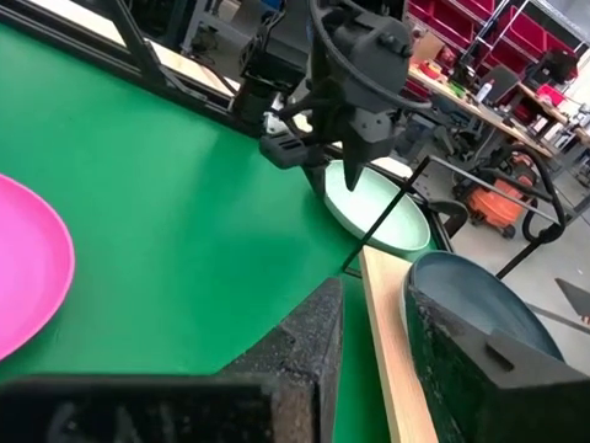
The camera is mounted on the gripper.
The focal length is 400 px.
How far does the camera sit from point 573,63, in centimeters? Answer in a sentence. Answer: The range from the camera to point 573,63 is 316 cm.
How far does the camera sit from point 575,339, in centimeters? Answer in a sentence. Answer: The range from the camera to point 575,339 is 223 cm.
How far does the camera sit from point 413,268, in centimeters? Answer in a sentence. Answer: The range from the camera to point 413,268 is 38 cm.
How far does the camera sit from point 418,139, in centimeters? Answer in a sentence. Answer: The range from the camera to point 418,139 is 263 cm.
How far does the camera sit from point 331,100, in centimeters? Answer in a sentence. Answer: The range from the camera to point 331,100 is 40 cm.
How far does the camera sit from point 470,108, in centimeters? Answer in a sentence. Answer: The range from the camera to point 470,108 is 254 cm.
